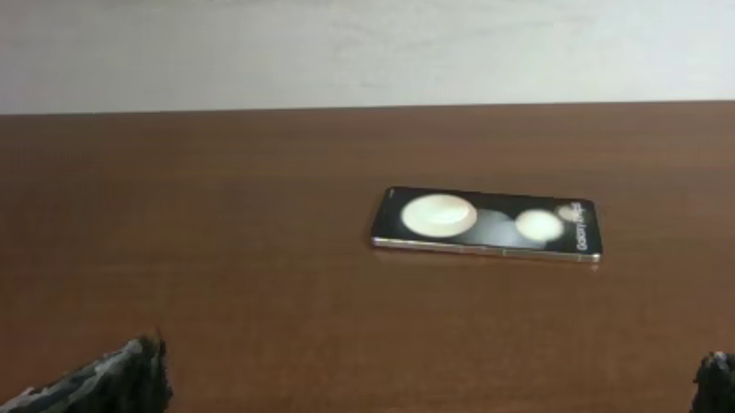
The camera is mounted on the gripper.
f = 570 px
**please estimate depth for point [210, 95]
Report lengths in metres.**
around 0.651 metres

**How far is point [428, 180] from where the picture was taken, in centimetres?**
around 49.8 centimetres

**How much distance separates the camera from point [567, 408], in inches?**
around 11.4 inches

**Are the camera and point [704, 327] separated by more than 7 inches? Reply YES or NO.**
YES

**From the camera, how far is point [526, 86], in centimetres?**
around 60.7 centimetres

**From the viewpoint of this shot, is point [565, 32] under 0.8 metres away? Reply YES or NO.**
YES

